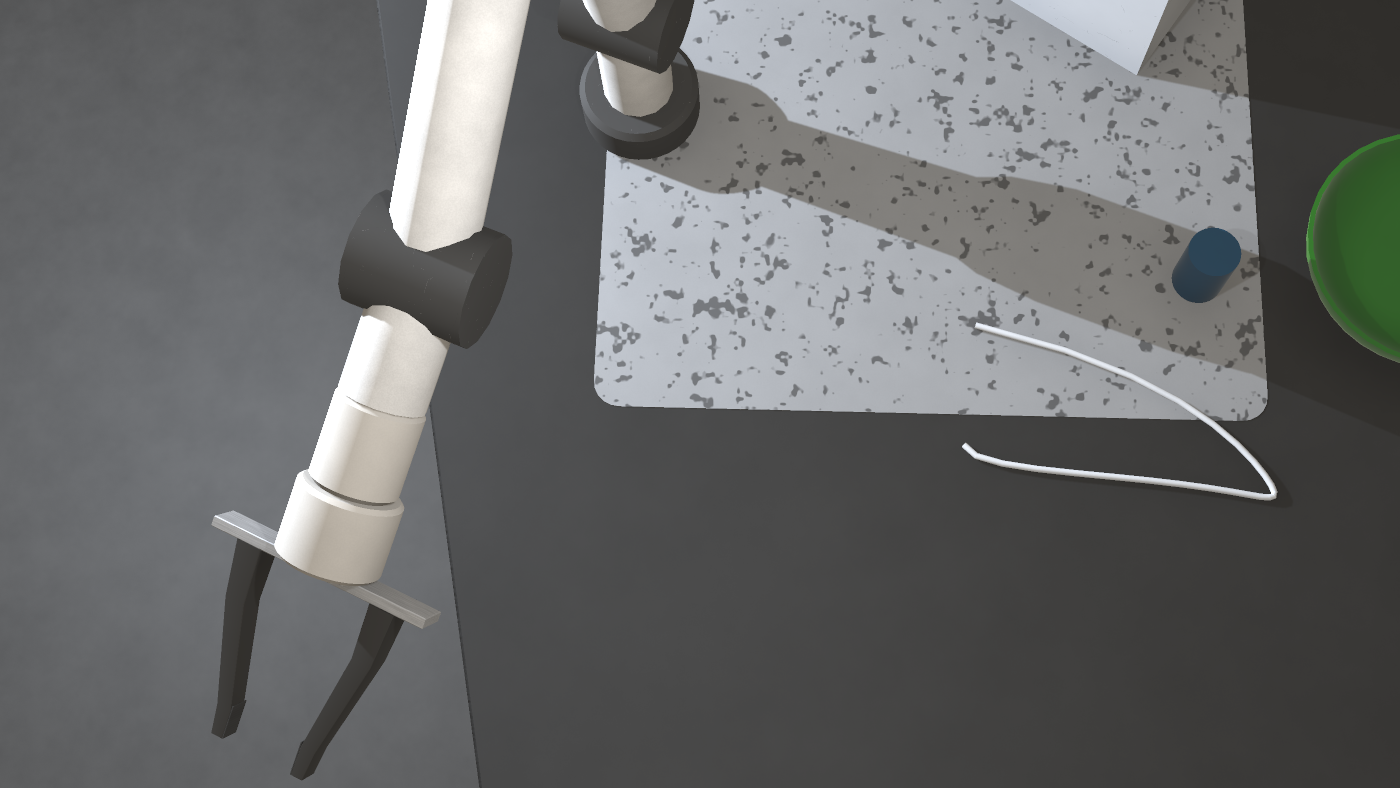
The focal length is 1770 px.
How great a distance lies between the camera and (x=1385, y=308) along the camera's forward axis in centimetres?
113.0

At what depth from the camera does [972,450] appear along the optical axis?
1.11 metres

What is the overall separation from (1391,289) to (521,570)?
1.913 ft

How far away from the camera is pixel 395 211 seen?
33.32 inches

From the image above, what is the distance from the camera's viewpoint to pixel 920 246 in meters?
1.16

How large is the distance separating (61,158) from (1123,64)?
1.50 m

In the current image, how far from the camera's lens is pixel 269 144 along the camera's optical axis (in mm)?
2214

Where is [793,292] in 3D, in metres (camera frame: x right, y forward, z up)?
(0.061, 1.151, 0.066)

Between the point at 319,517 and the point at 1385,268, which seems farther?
the point at 1385,268

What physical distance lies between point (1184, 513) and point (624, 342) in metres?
0.37

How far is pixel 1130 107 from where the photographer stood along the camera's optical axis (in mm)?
1182

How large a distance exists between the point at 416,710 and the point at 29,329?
2.226ft

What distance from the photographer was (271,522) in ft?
6.78

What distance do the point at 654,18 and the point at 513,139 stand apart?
19.2cm

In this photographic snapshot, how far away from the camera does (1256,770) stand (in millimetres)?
1051

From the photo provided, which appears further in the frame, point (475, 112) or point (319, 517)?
point (319, 517)

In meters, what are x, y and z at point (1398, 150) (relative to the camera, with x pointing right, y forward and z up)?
(0.443, 1.122, 0.155)

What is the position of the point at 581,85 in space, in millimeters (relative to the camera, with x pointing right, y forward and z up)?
(-78, 1166, 203)

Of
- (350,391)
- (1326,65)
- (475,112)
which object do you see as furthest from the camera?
(1326,65)

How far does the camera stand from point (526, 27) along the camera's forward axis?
121.7cm

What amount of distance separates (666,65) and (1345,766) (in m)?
0.58

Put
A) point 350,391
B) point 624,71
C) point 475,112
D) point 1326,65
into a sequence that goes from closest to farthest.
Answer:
1. point 475,112
2. point 350,391
3. point 624,71
4. point 1326,65

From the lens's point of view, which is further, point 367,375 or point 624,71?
point 624,71
